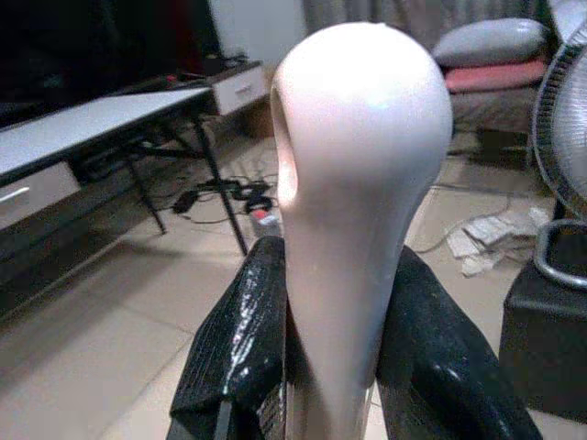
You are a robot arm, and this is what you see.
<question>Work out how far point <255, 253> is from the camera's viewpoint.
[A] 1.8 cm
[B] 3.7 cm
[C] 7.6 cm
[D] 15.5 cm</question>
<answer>C</answer>
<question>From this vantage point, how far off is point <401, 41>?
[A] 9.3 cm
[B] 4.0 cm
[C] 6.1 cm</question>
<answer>C</answer>
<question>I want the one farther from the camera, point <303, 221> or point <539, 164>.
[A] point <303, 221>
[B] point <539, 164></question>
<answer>B</answer>
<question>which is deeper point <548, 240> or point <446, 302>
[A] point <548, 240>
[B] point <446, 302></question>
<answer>A</answer>
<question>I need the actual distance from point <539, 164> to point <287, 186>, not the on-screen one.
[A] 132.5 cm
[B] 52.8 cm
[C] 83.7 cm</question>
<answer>C</answer>
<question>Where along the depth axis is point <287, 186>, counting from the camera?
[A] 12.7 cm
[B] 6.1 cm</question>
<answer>B</answer>
